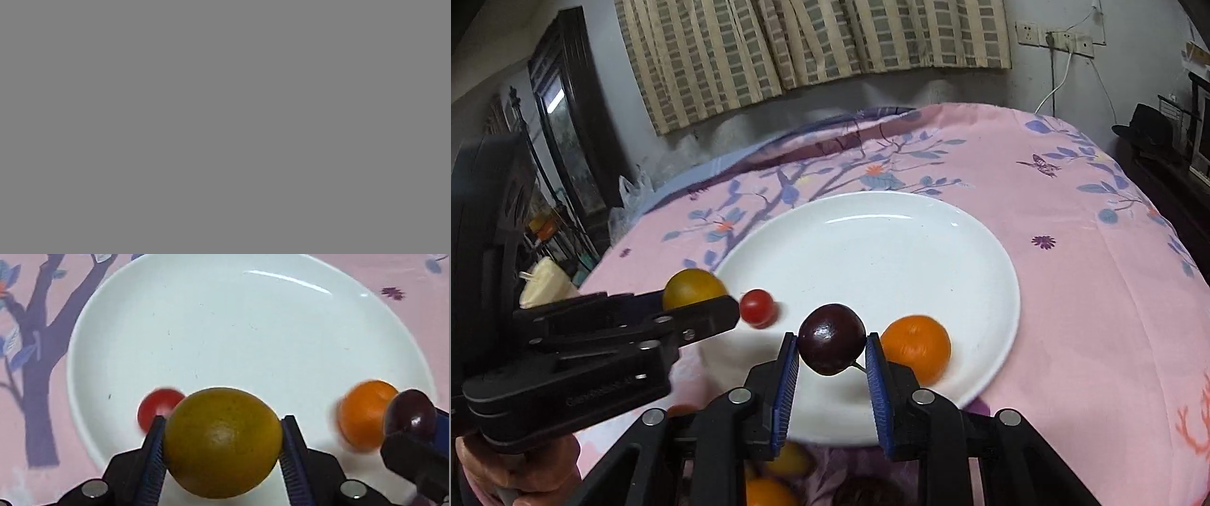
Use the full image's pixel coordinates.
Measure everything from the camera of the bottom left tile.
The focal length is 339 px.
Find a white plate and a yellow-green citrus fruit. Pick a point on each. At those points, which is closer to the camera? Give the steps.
White plate: pixel (228, 311), depth: about 27.2 cm
Yellow-green citrus fruit: pixel (223, 441), depth: about 9.6 cm
Comparison: 9.6 < 27.2
Closer to the camera: yellow-green citrus fruit
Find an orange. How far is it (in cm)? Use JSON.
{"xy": [365, 420], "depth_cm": 18.9}
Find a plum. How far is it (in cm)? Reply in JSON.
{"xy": [412, 415], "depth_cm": 12.2}
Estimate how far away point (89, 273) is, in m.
0.289
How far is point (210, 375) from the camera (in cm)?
23.2
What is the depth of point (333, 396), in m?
0.234
